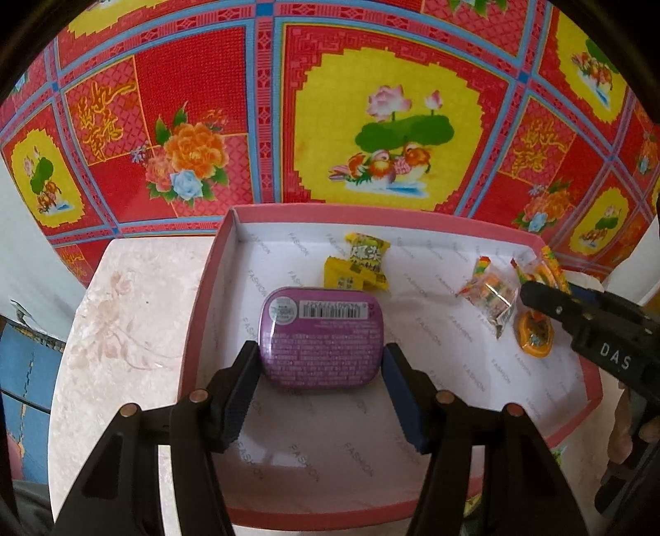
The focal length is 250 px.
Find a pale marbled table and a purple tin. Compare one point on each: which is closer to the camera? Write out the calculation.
Pale marbled table: at (124, 313), depth ≈ 13.3 cm
Purple tin: at (321, 337), depth ≈ 11.0 cm
Comparison: 11.0 < 13.3
Closer to the camera: purple tin
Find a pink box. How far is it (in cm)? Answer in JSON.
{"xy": [206, 289], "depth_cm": 12.3}
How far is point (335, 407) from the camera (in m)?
0.12
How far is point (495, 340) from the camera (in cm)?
14.4
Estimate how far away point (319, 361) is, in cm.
10.7
